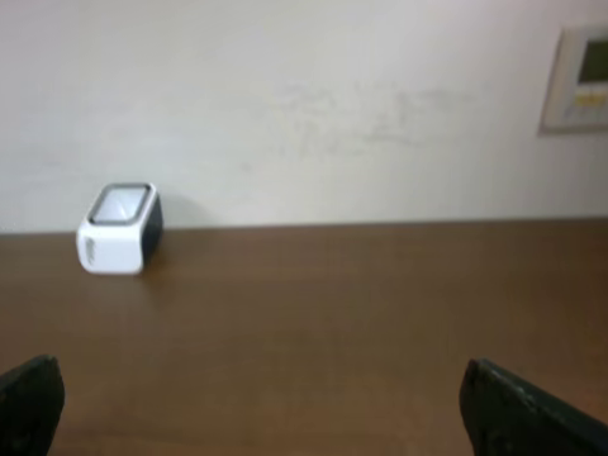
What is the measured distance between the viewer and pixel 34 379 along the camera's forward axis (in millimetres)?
78

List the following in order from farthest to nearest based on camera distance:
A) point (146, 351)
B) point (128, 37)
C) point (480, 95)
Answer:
point (480, 95) > point (128, 37) > point (146, 351)

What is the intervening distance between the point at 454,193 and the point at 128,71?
1.677 ft

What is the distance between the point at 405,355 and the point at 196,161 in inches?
15.81

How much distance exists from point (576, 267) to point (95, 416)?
1.851ft

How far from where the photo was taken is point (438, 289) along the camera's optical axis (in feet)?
1.64

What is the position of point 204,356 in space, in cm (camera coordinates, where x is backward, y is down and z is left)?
(-39.5, 12.6, 9.8)

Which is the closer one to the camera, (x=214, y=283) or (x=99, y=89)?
(x=214, y=283)

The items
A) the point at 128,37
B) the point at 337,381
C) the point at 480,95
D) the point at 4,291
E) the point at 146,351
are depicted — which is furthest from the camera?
the point at 480,95

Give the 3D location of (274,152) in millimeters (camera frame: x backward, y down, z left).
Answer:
(-612, -112, 46)

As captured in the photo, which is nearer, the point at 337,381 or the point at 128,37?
the point at 337,381

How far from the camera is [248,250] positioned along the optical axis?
58.8 cm

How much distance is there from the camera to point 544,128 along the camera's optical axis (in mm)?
611

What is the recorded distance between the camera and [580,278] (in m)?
0.52

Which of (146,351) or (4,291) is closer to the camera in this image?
(146,351)

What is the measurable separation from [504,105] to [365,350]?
1.331 feet

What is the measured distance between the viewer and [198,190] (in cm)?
63.4

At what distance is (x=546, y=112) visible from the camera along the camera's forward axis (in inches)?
23.32

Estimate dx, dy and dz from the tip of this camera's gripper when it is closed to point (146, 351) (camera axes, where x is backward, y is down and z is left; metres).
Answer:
(-0.305, 0.090, 0.149)

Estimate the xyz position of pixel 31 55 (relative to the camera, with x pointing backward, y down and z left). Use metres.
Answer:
(-0.536, -0.244, 0.384)

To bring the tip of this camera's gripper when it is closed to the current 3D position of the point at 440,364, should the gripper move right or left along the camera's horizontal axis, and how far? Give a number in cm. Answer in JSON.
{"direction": "right", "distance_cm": 13.4}

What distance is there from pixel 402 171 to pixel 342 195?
3.71 inches

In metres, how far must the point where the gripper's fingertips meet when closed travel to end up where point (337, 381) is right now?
0.29

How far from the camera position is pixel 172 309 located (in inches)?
18.22

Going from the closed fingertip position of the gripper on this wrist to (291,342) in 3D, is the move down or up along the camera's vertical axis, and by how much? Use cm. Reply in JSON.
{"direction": "down", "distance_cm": 8.1}

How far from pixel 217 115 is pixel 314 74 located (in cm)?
14.9

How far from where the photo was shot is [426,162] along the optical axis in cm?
62.8
